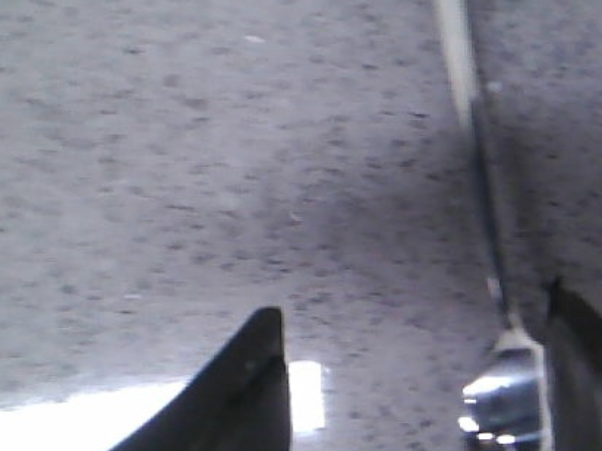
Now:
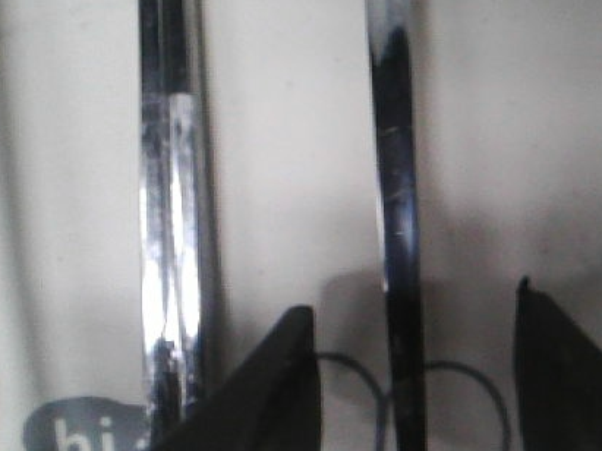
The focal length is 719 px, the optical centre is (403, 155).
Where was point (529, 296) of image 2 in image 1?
on the gripper
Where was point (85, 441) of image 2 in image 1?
out of view
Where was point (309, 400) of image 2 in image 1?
on the gripper
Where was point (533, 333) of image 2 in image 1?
on the gripper
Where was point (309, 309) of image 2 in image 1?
on the gripper
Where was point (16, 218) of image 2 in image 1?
out of view
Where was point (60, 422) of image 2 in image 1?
out of view
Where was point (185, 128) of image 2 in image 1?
out of view
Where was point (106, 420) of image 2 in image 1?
out of view
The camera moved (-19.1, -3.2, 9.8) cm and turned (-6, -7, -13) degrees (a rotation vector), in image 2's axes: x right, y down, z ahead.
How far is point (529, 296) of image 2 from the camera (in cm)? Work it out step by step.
Match in image 1: it moves with the camera, so can't triangulate
Estimated depth: about 11.2 cm
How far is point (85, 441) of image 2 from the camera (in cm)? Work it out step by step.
Match in image 1: out of view, so can't triangulate
Estimated depth: about 13.5 cm
